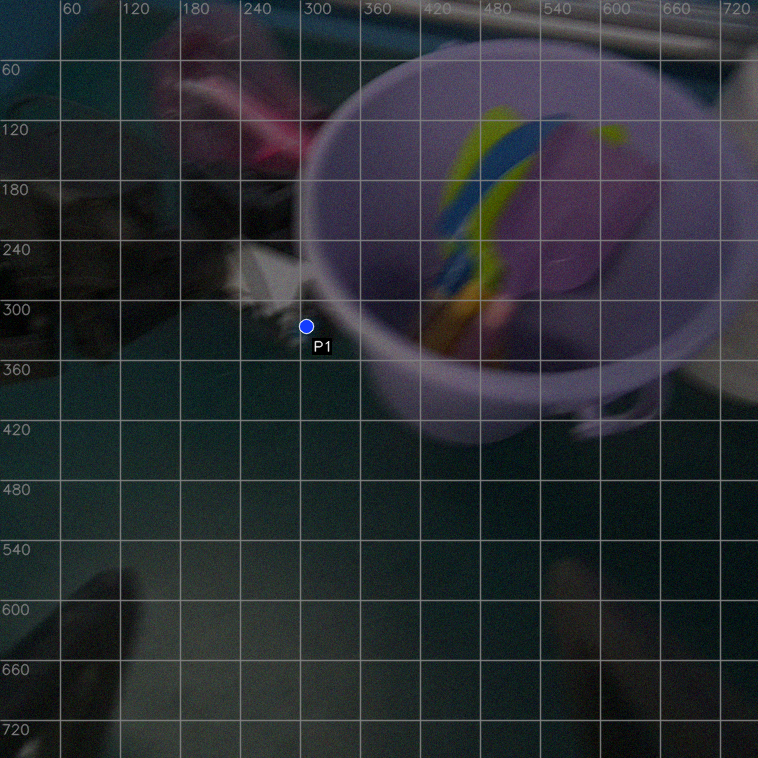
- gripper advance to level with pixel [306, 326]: 0.211 m
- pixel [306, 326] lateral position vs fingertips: 0.018 m to the left
